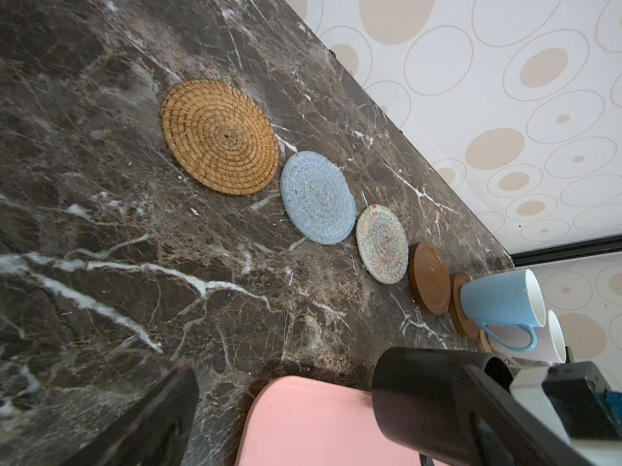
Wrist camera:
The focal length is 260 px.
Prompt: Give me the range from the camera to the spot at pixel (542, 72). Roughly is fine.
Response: 39cm

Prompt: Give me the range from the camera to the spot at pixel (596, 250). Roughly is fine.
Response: 64cm

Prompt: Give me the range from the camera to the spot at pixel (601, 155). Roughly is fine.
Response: 47cm

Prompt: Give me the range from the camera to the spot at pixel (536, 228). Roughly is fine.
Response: 67cm

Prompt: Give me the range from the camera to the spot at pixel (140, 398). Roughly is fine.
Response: 17cm

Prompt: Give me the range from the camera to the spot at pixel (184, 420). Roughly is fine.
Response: 9cm

